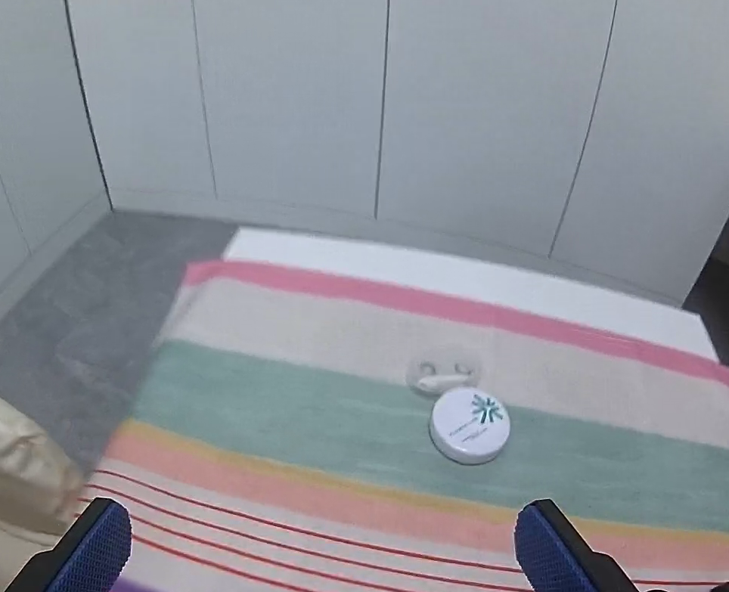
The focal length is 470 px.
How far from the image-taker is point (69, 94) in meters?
1.06

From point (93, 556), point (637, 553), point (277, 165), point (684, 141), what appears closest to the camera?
point (93, 556)

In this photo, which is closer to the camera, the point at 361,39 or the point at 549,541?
the point at 549,541

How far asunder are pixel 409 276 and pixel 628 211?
85.0 centimetres

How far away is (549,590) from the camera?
8.1 centimetres

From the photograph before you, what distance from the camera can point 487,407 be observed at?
0.31 m

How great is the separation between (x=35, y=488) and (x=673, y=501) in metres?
0.46

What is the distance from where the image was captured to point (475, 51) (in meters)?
0.88

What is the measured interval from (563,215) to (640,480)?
892 mm

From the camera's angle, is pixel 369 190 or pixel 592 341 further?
pixel 369 190

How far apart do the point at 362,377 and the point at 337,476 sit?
0.277 feet

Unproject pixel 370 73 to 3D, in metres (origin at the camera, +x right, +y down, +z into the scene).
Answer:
(0.022, -0.507, 0.968)

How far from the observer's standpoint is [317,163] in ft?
3.77

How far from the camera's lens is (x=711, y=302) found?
4.127 feet

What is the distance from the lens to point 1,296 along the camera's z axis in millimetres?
971

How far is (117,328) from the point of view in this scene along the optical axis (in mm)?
984

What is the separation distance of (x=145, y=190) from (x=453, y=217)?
92.3 cm

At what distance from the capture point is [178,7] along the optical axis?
0.92m

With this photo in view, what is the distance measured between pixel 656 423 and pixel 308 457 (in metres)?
0.29

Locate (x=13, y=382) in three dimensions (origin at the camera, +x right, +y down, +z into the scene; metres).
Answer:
(-0.810, 0.169, 0.838)

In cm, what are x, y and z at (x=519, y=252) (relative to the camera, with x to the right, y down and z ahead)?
(40.3, -12.3, 116.5)

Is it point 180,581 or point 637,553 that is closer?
point 180,581

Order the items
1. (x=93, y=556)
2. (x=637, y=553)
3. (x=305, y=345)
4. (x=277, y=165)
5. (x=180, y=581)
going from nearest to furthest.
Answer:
1. (x=93, y=556)
2. (x=180, y=581)
3. (x=637, y=553)
4. (x=305, y=345)
5. (x=277, y=165)
